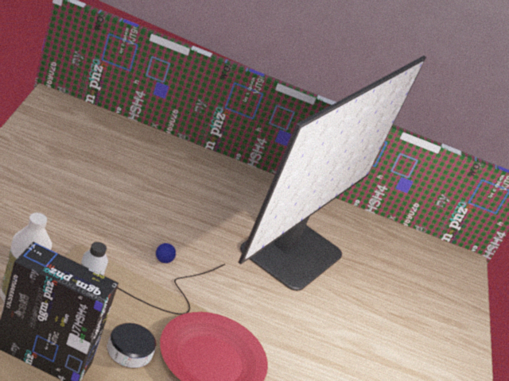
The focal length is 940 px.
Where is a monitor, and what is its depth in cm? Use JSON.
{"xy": [321, 176], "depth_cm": 193.6}
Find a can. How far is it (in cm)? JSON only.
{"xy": [131, 344], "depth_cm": 167.9}
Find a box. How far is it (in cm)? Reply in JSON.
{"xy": [55, 313], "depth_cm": 153.4}
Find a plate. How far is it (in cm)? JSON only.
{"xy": [212, 349], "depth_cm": 178.0}
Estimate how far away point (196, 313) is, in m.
1.814
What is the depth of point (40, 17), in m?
4.435
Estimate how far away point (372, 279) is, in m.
2.130
